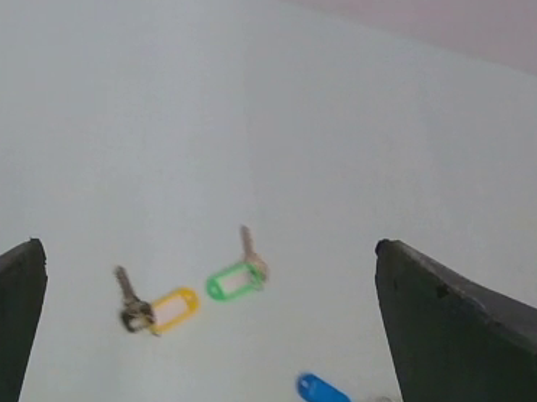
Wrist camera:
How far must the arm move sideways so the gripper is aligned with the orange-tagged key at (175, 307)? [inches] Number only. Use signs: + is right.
-1.1
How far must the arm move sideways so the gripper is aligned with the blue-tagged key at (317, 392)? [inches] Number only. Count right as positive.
3.3
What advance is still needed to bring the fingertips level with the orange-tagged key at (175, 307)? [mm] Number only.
128
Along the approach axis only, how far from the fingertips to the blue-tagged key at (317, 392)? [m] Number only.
0.077
